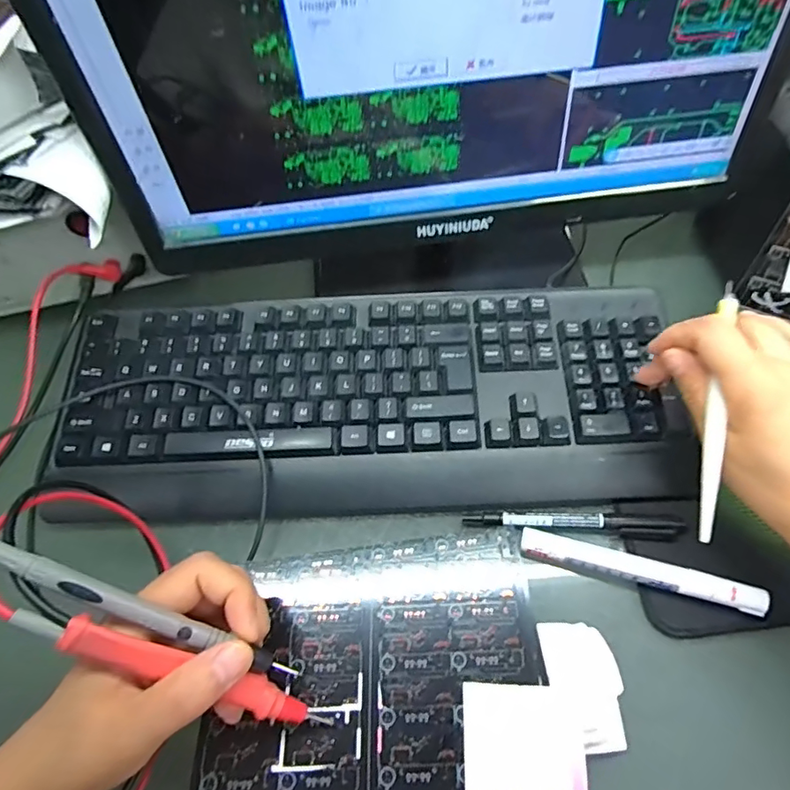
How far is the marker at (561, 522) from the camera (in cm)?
33.8
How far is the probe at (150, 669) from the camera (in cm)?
23.2
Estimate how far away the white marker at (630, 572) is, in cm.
32.2
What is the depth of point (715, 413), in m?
0.276
